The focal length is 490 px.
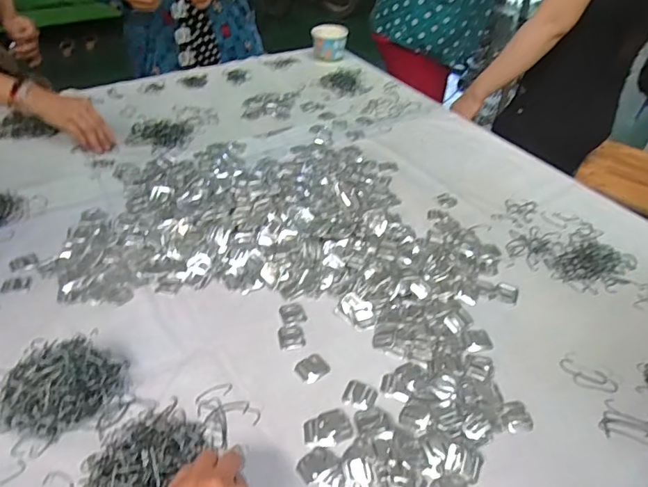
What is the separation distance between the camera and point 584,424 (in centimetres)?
53.7

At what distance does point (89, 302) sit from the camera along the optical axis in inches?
25.31

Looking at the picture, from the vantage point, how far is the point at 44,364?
0.505m

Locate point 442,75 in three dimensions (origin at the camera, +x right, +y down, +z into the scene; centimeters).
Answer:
(36.5, -51.7, 149.3)

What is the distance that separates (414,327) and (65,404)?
405 mm

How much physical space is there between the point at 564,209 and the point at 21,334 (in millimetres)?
850

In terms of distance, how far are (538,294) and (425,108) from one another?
0.612 metres

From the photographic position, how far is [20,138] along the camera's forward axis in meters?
1.010

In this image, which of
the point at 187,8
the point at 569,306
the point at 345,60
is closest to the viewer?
the point at 569,306

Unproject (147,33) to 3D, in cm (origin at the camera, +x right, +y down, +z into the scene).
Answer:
(-48.6, -57.8, 133.9)

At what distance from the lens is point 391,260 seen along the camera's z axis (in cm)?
68.9

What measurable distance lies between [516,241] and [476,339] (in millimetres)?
228

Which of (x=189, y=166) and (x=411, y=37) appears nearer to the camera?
(x=189, y=166)

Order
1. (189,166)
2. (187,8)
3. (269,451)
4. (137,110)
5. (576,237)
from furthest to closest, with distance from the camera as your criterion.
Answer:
1. (187,8)
2. (137,110)
3. (189,166)
4. (576,237)
5. (269,451)

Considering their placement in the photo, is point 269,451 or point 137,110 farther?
point 137,110

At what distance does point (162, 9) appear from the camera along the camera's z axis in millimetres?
1240

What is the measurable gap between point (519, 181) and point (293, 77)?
64.2 cm

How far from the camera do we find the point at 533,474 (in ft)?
1.621

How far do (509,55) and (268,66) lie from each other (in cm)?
61.0

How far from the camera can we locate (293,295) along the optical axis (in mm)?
667

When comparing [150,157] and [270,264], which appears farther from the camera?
[150,157]

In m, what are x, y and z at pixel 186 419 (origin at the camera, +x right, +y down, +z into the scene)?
(-0.147, 0.188, 0.518)

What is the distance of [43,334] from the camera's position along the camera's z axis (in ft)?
1.964
